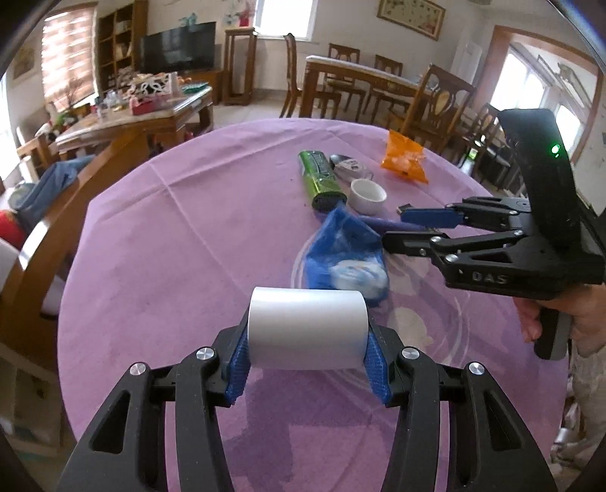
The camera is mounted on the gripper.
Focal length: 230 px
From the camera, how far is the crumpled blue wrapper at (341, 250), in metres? 0.158 metres.
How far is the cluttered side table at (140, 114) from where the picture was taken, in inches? 42.5 inches.
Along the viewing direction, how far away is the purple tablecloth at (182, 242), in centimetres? 16.7 centimetres.
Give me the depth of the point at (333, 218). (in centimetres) 16.6 centimetres.
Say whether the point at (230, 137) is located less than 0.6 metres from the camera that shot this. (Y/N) Y.
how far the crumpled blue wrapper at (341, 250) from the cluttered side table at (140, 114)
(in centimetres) 173.4 centimetres.
